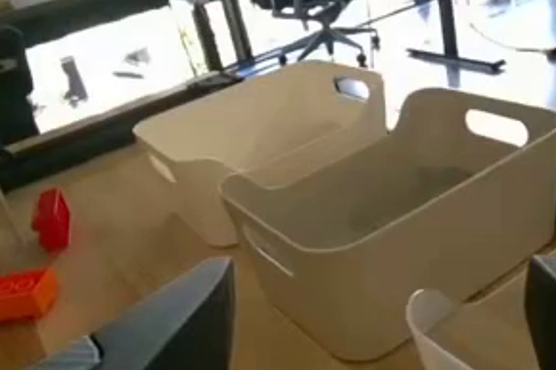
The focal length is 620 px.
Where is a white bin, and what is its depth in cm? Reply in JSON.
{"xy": [298, 108], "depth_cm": 62.7}
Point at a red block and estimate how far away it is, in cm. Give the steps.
Location: (50, 223)
Edge pixels: (51, 188), (51, 252)
Size in pixels = 252 - 188 = 64 px
Actual size: about 5.6 cm
Depth = focal length * actual size / size in pixels = 620 * 5.6 / 64 = 54.2 cm
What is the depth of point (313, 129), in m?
0.628
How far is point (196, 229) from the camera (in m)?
0.514
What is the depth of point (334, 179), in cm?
45.3
